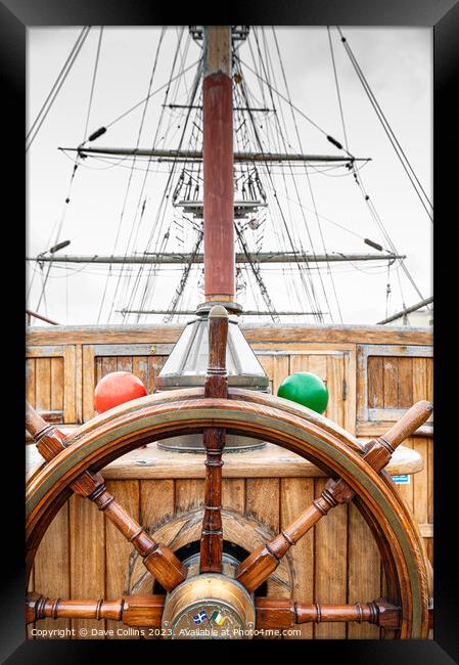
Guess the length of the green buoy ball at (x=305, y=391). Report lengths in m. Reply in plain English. A ruler laid along the green buoy ball at (x=305, y=391) would read about 0.16m.
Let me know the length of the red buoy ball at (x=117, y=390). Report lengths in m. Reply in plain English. The object referred to as the red buoy ball at (x=117, y=390) is roughly 0.16m long.
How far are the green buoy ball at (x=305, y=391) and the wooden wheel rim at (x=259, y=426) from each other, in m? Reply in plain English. The segment joining the green buoy ball at (x=305, y=391) and the wooden wheel rim at (x=259, y=426) has a length of 0.45m.
